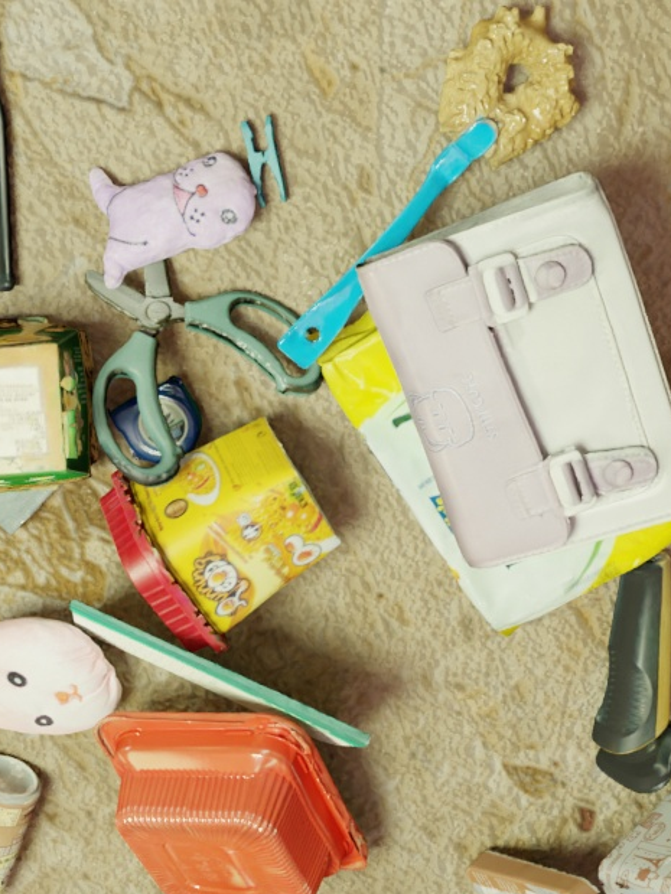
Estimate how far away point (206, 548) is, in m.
0.816
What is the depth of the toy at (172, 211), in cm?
84.8
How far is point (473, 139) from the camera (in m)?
0.782
